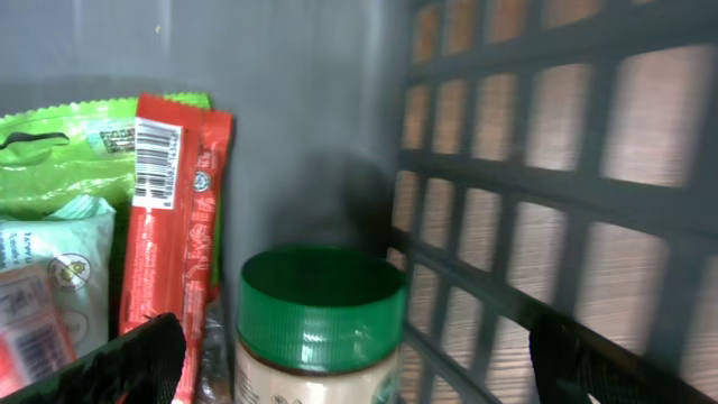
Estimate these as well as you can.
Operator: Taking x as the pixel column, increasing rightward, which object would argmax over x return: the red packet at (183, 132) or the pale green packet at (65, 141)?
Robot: the red packet
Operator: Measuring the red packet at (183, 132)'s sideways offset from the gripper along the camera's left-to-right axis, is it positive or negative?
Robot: negative
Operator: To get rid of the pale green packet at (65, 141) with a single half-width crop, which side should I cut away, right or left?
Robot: left
